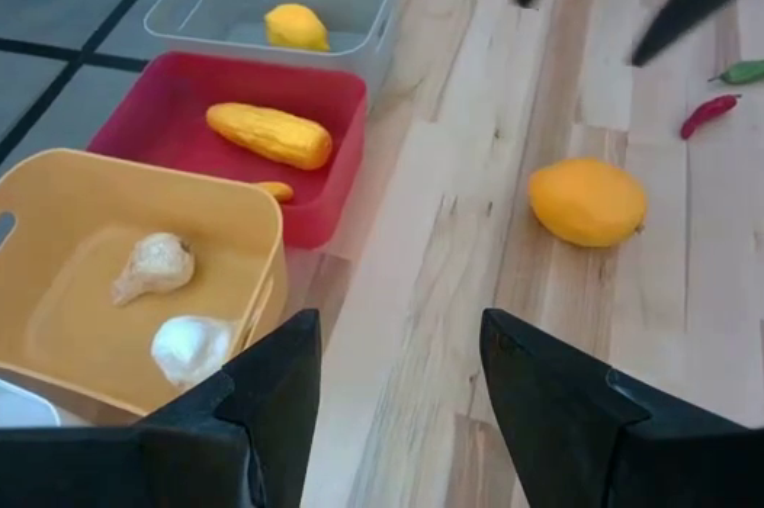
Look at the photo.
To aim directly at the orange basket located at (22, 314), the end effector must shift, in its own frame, down.
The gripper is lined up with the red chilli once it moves 0.279 m to the right and 0.036 m up.
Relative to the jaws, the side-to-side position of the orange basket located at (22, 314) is 0.250 m to the left.
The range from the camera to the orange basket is 0.333 m.
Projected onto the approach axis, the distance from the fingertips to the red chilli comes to 0.298 m.
